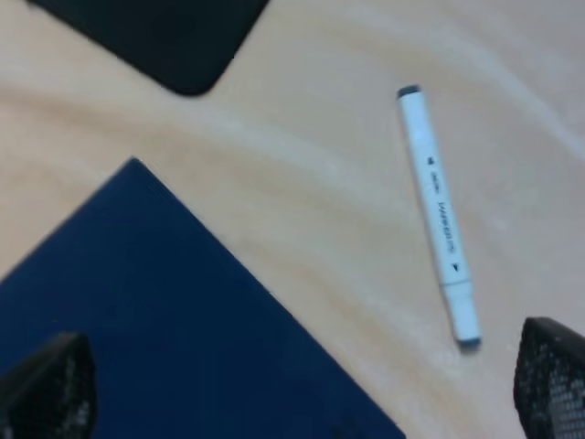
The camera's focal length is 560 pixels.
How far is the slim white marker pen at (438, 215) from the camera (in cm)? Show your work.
True size: about 15.5 cm
Opposite edges: (408, 86), (470, 347)
Size in the image = sqrt((470 - 408)^2 + (347 - 86)^2) = 268 px
Distance from the camera = focal length * true size / size in the image = 560 * 15.5 / 268 = 32.4 cm
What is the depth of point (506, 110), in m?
0.333
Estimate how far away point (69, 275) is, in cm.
28.9
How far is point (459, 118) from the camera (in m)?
0.330
